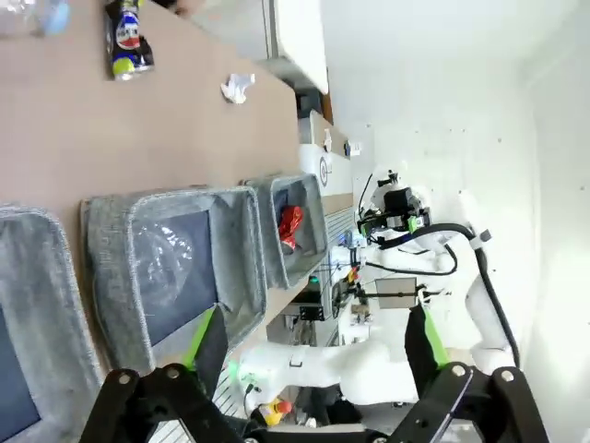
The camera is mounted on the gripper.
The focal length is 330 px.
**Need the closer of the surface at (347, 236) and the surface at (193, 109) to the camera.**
the surface at (193, 109)

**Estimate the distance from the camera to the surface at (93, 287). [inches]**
about 11.0 inches

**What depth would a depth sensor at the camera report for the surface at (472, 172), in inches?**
about 127.0 inches

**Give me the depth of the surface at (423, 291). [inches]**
about 90.8 inches

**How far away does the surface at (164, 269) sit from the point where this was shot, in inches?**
about 15.0 inches

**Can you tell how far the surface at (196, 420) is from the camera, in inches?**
about 3.0 inches

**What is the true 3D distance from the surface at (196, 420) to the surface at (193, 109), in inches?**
about 19.6 inches

